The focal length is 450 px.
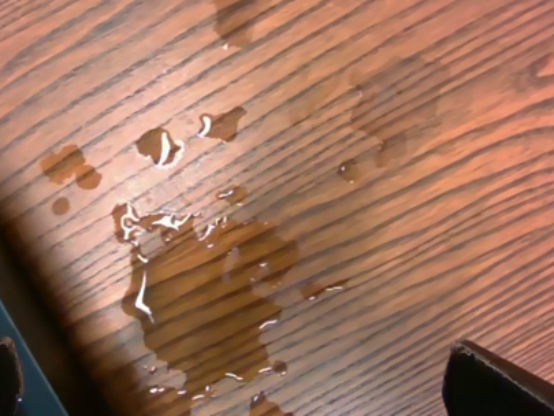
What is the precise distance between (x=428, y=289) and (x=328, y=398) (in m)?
0.068

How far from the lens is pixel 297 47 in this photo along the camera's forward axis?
19.8 centimetres

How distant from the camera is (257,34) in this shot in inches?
7.70

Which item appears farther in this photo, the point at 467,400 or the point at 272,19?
the point at 272,19

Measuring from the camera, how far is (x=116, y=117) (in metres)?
0.190

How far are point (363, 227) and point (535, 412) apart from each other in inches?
5.30

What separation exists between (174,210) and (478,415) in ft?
0.461

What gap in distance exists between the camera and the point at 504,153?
0.212 metres

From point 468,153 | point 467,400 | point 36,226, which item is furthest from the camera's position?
point 468,153

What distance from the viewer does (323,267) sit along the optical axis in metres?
0.204

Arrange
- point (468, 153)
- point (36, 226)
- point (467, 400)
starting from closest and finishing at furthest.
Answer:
point (467, 400), point (36, 226), point (468, 153)

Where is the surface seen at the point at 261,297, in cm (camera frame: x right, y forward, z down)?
(-0.7, 20.1, 4.0)

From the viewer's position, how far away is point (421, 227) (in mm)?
209

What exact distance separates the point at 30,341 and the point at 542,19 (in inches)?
10.03

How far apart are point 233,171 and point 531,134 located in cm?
13.6

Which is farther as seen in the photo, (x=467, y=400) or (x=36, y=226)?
(x=36, y=226)

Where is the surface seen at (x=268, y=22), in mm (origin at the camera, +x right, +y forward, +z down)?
(-4, 196, -82)

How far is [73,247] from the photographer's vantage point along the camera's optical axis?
0.623 feet

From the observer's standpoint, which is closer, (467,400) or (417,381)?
(467,400)

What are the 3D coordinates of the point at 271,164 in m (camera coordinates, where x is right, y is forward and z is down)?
(-0.003, 0.199, -0.019)

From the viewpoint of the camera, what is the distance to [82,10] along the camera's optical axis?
0.186 m

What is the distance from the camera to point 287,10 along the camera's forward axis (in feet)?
0.646

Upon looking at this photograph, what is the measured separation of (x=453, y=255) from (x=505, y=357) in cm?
5.4
